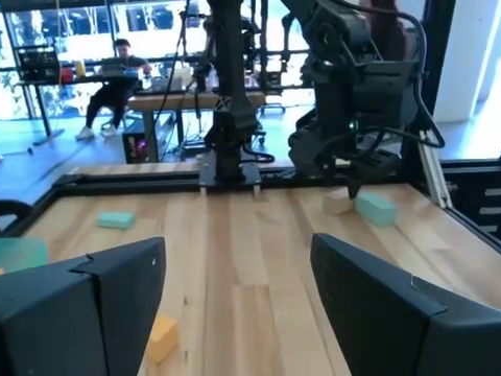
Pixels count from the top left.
Prompt: Relative to the gripper, how far over to the left or right is the small orange block at pixel (164,337)?
Response: 5.1 centimeters left

Prompt: How far forward until the jaws are level with the small orange block at pixel (164,337)?
Response: Approx. 16.4 centimeters

Prompt: In this wrist-cam shot, should you move up or down to point straight at the small orange block at pixel (164,337)?
Response: Down

